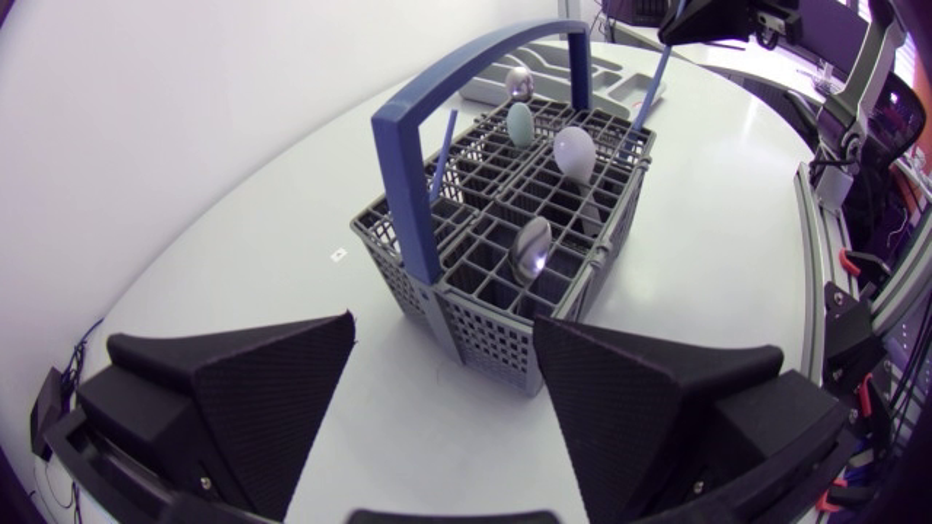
Operator: I need the length of the polished metal spoon @ column 533, row 243. (in millimeters) A rough figure will do.
Robot: 34 mm
Operator: Report the depth value at the white spoon @ column 573, row 149. (in millimeters) A rough figure will do.
Robot: 186 mm
Operator: Which is closest to the camera between the pale green spoon @ column 519, row 122 and the polished metal spoon @ column 533, row 243?
Robot: The polished metal spoon
